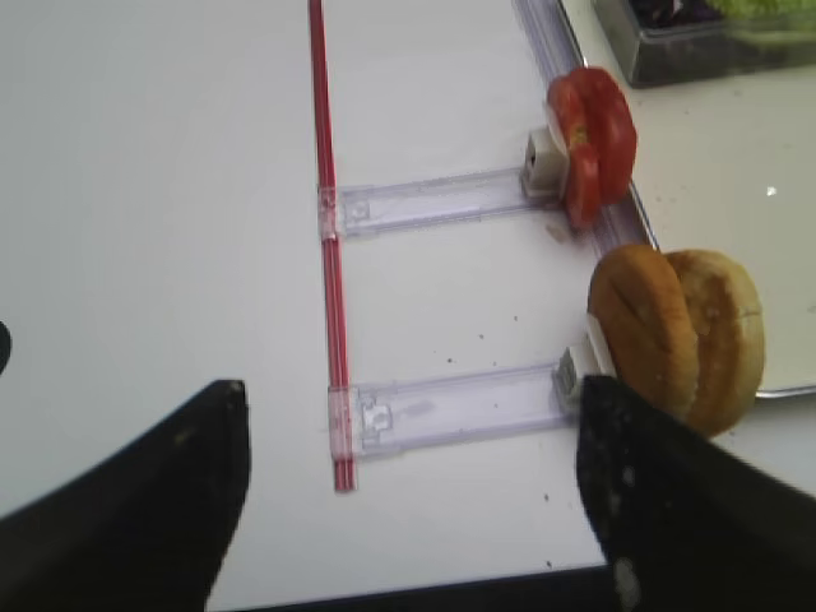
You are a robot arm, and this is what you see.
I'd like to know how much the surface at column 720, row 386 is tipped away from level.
66°
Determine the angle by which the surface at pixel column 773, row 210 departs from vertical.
89°
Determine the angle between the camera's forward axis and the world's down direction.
28°
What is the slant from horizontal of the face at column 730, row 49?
86°
